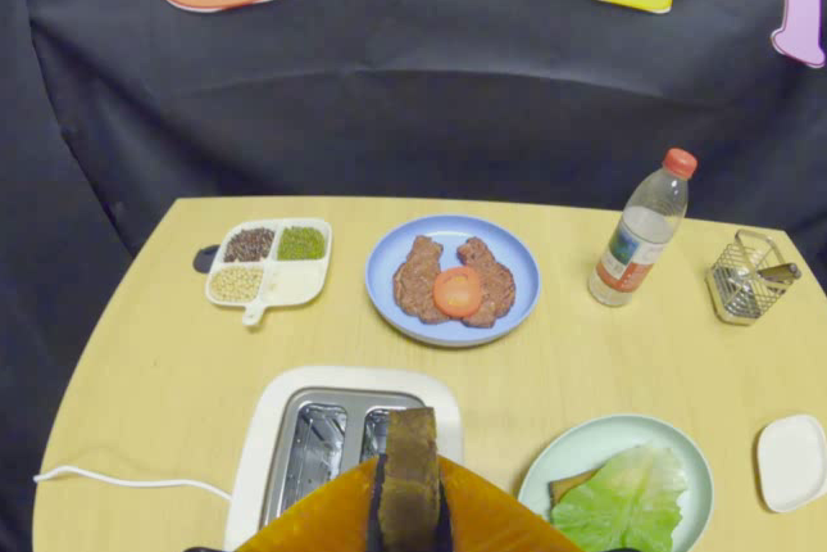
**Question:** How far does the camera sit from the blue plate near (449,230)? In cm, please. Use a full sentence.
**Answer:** In camera coordinates, the blue plate near (449,230) has a depth of 55.9 centimeters.

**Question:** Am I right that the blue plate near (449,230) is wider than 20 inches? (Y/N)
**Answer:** N

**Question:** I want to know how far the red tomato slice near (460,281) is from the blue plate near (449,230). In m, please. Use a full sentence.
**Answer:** The vector from the red tomato slice near (460,281) to the blue plate near (449,230) has a length of 0.115 meters.

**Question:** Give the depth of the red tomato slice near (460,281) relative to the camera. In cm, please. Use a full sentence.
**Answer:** Looking through the camera, the red tomato slice near (460,281) is about 47.6 centimeters away.

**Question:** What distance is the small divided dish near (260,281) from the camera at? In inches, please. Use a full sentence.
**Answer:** The camera sees the small divided dish near (260,281) at a depth of 18.7 inches.

